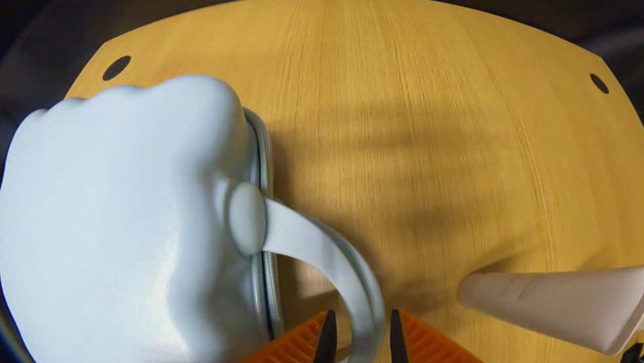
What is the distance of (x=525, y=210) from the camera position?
20.2cm

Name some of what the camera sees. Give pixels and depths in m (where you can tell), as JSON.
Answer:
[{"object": "wooden table", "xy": [438, 149], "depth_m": 0.222}, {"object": "pale blue suitcase", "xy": [122, 243]}, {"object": "cream pump bottle", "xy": [567, 302], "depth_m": 0.072}]

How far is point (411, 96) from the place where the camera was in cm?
24.1

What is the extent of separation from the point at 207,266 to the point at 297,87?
202 millimetres

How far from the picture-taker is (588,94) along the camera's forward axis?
267mm

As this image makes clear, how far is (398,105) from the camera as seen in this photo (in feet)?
0.779

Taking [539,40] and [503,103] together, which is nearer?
[503,103]

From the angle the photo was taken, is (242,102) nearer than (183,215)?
No

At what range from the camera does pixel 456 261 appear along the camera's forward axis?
0.190 meters

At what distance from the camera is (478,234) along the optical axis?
197 millimetres

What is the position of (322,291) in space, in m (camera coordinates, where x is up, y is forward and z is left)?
(-0.090, 0.184, 0.002)

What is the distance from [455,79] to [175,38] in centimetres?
36.3

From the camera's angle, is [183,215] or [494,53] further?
[494,53]

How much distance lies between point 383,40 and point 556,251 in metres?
0.323

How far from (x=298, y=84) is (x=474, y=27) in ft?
0.947

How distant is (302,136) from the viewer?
22.8 cm

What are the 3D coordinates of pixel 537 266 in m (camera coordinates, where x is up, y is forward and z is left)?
(-0.087, 0.185, -0.199)

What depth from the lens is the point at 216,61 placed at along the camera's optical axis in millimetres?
263
